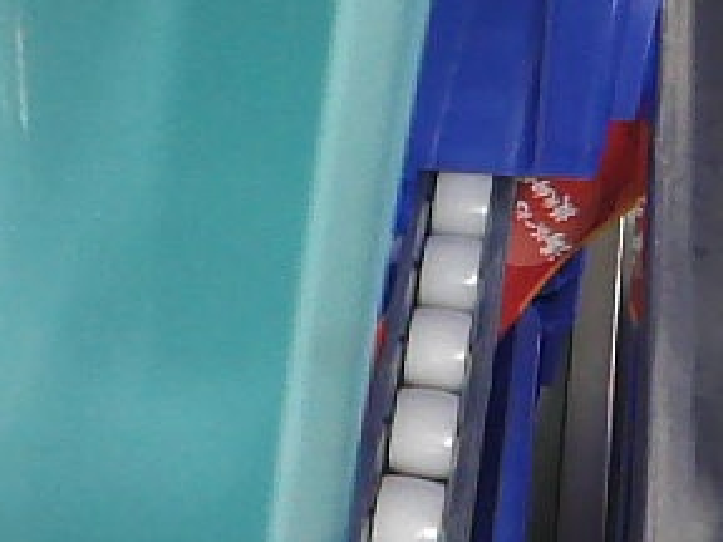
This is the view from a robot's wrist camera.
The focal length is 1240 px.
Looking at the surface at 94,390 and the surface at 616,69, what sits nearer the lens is the surface at 94,390.
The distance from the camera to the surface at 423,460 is 46.8 cm.
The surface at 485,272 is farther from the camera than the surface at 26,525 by 31.4 cm.
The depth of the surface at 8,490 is 21.2 cm.
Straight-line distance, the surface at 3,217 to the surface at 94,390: 3.6 cm.
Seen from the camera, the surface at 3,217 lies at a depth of 22.1 cm.
